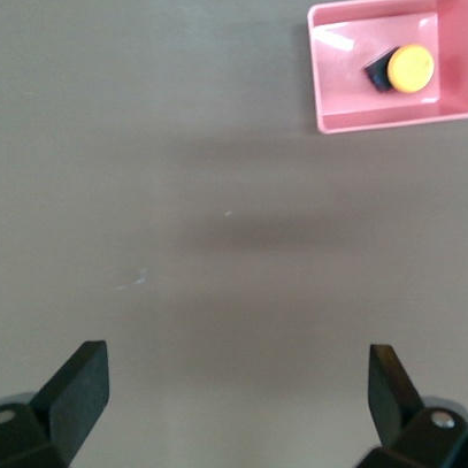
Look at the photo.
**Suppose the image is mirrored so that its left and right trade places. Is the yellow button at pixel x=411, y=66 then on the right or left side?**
left

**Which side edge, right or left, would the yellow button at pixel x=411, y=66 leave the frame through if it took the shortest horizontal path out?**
right

